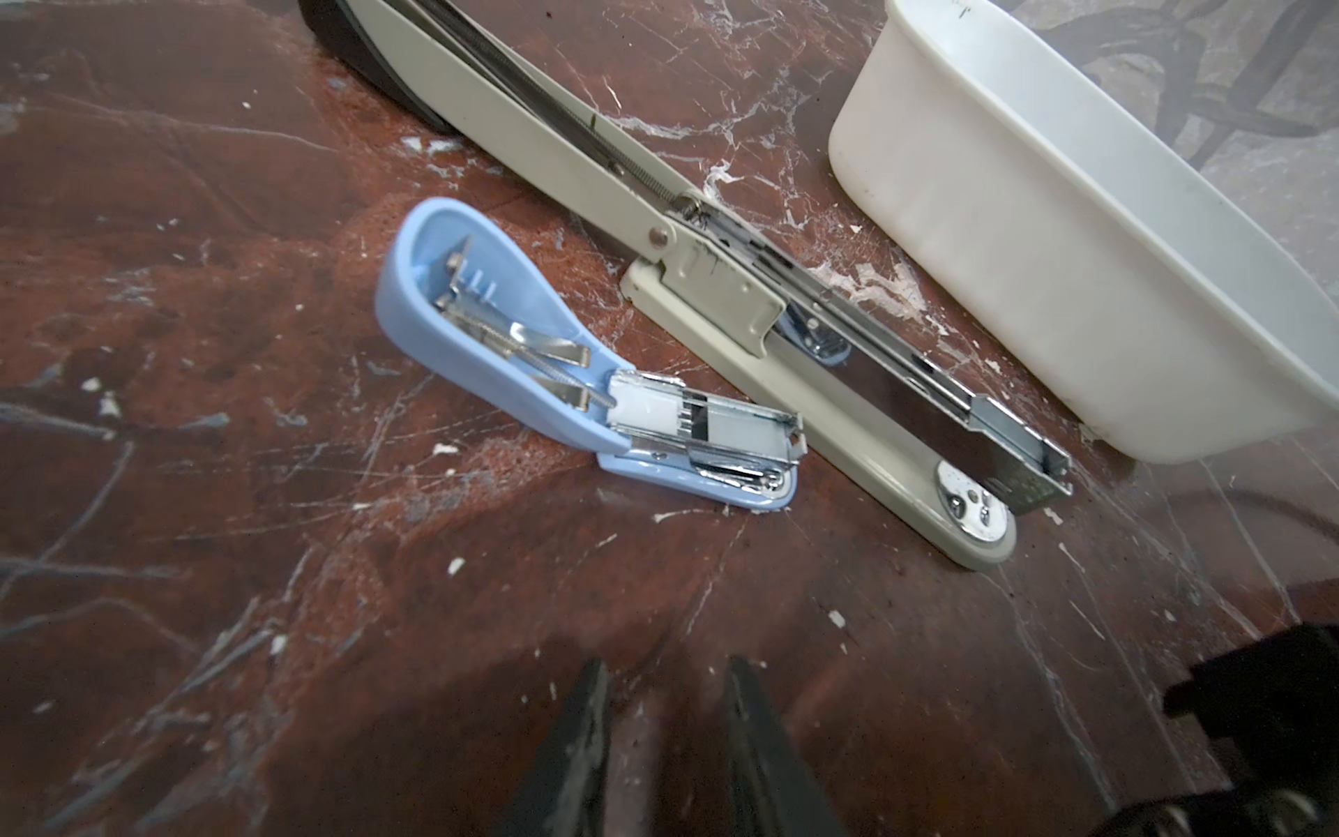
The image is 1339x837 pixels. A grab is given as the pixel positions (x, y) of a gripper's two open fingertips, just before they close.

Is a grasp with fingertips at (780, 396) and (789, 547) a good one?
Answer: No

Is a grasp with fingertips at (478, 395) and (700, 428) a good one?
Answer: No

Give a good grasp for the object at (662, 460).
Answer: [[616, 513], [631, 348]]

